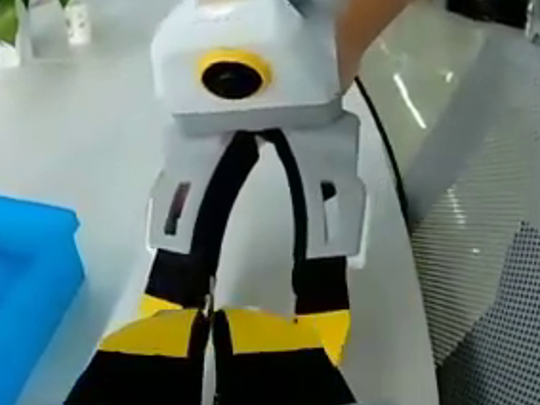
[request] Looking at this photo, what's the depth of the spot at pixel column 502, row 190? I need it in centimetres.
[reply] 25.6 centimetres
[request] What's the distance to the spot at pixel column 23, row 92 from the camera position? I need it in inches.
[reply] 19.3 inches
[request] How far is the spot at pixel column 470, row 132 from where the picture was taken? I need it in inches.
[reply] 11.7 inches
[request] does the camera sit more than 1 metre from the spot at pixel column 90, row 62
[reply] No
